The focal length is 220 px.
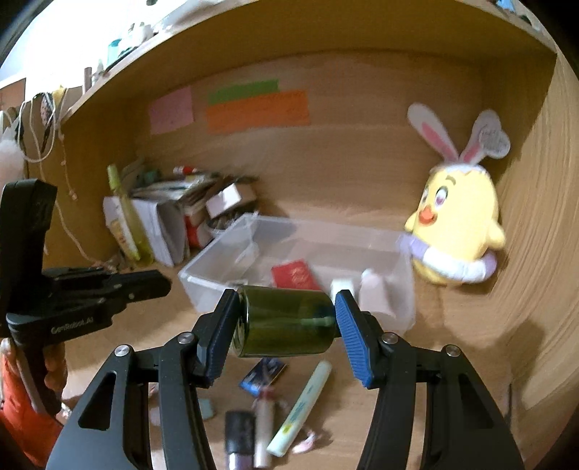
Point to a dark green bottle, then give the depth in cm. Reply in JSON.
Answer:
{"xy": [284, 325], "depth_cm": 11.1}

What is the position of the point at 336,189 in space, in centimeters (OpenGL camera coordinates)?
(9.3, 9.2, -39.4)

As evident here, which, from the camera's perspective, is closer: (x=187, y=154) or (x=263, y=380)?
(x=263, y=380)

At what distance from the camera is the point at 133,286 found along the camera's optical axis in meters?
0.142

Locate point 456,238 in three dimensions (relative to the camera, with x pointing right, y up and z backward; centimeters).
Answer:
(20.9, 0.1, -21.4)

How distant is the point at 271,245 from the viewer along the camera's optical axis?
0.380 metres

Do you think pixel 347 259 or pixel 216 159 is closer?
pixel 347 259

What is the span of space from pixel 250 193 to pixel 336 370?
34.2 centimetres

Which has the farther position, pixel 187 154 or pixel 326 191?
pixel 187 154

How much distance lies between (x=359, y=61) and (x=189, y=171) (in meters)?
0.397

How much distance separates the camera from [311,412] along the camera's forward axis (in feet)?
0.542

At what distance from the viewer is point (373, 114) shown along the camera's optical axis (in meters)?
0.303

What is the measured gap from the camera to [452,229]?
21.8cm

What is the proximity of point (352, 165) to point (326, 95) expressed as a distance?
0.132 meters

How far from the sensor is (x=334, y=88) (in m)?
0.299

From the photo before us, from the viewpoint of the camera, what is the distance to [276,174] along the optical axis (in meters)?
0.414

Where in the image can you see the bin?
[203,278]

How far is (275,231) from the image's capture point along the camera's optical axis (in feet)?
1.180

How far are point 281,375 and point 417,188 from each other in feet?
1.187
